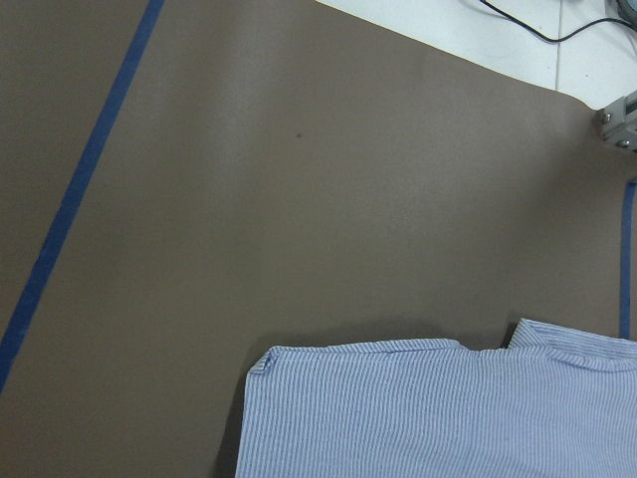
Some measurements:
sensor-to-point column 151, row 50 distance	0.31 m
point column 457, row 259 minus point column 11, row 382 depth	0.09 m
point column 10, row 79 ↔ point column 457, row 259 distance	0.31 m
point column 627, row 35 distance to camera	0.60 m
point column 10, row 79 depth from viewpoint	0.28 m
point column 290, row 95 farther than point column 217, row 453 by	0.07 m
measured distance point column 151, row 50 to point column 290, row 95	0.10 m
